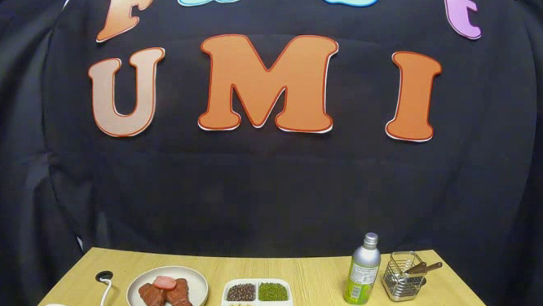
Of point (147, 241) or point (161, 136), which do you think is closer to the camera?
point (161, 136)

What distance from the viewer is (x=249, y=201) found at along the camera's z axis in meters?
0.795

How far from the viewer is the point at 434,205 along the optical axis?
0.743 meters

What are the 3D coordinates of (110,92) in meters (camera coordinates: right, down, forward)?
(-0.537, -0.264, 0.765)

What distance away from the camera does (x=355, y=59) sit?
68.1 cm

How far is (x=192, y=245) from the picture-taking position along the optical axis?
0.841 meters

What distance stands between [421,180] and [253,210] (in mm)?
539

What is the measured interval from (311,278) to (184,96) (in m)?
0.684

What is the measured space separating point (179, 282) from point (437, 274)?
714 mm

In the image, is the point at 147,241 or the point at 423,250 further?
the point at 147,241

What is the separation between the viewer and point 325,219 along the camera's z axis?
2.566 feet

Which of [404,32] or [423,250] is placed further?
[423,250]

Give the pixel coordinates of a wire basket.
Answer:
(405,276)

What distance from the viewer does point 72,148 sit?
0.828m

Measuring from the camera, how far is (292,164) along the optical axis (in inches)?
29.99

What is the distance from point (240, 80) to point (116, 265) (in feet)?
2.301

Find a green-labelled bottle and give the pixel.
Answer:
(362, 271)

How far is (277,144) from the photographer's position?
75.3 cm

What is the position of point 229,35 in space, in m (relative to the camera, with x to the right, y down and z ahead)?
(-0.124, -0.392, 0.693)
